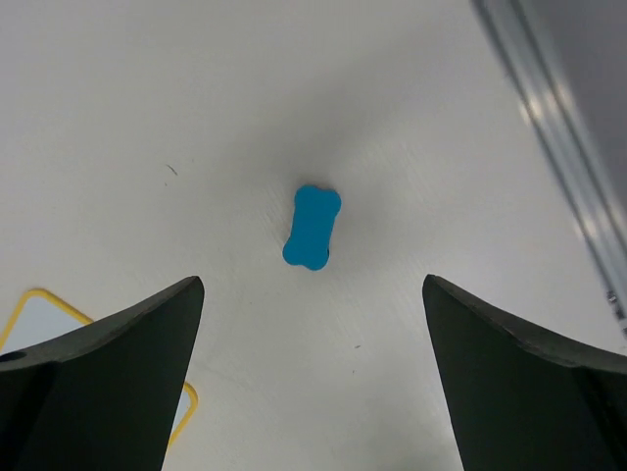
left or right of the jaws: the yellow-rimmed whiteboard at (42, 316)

Left

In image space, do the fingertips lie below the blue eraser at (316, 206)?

Yes

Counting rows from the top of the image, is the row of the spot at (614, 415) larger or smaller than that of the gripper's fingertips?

Larger

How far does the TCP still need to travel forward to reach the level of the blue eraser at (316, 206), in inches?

6.3 in

